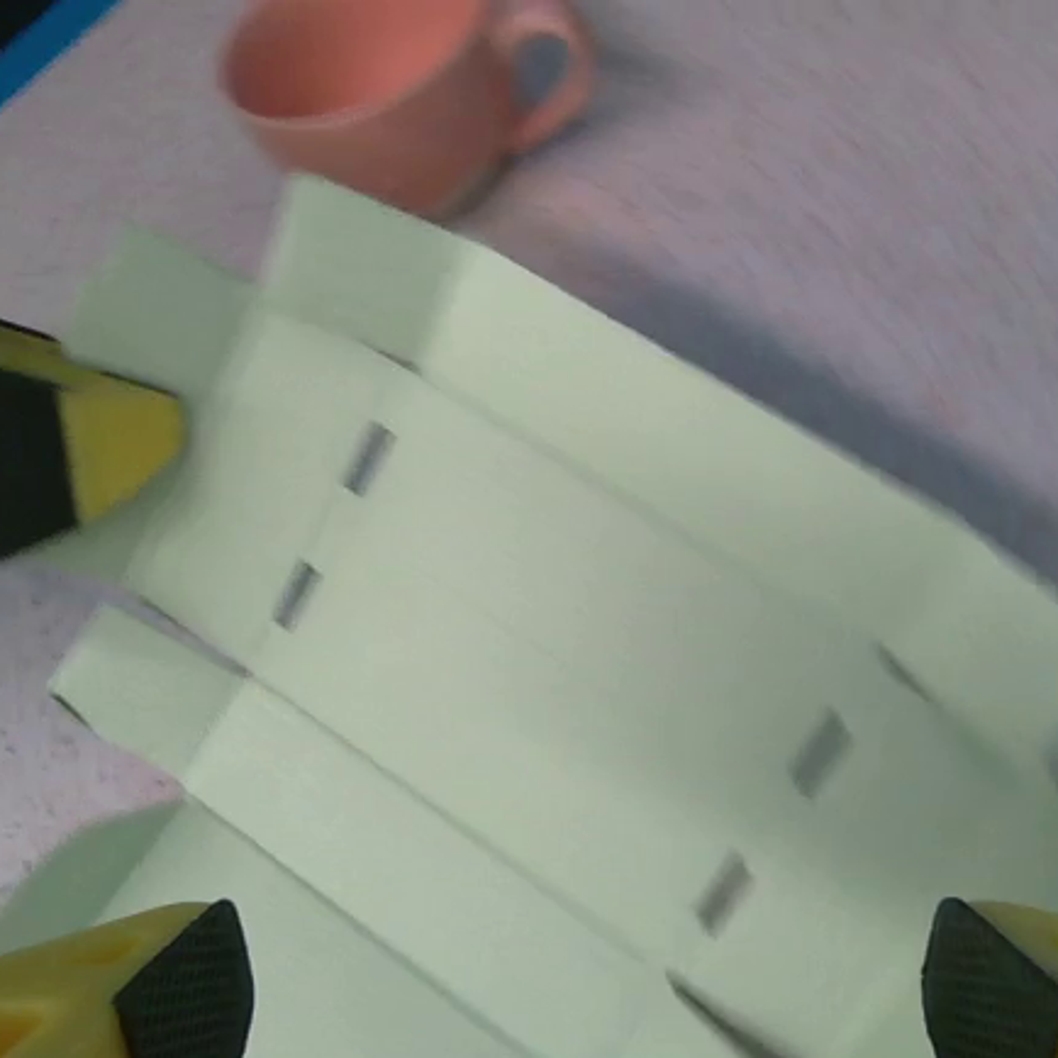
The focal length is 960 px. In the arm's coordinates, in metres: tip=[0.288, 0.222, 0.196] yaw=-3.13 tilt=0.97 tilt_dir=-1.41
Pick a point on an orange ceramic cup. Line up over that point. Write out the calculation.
Orange ceramic cup: pixel (408, 140)
Where the gripper would land: (730, 1045)
Gap right in the image: about -0.091 m
Gap up in the image: about 0.308 m
Image right, in the arm's axes = (cos(yaw), sin(yaw)) = (cos(-3.13), sin(-3.13)) = (-1.000, -0.012)
Image up, in the arm's axes = (-sin(yaw), cos(yaw)) = (0.012, -1.000)
Move = gap right * image right + gap up * image up = -0.091 * (-1.000, -0.012) + 0.308 * (0.012, -1.000) = (0.095, -0.307) m
Goal = tip + move = (0.288, 0.222) + (0.095, -0.307) = (0.383, -0.085) m
Length of the move = sqrt(0.095^2 + (-0.307)^2) = 0.321 m
Lined up already (within 0.02 m)? 0.321 >= 0.02, so no
